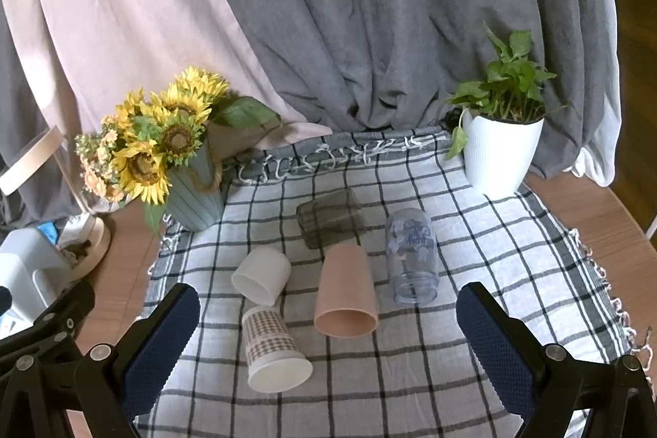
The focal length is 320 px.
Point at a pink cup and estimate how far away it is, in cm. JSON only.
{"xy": [347, 301], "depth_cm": 33.5}
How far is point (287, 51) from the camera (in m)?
0.507
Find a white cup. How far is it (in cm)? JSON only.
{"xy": [261, 276], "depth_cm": 39.3}
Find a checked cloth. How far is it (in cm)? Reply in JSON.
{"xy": [398, 416], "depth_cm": 27.9}
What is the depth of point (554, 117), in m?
0.460
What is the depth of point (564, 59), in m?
0.374
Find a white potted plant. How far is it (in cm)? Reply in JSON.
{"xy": [500, 121], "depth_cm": 39.8}
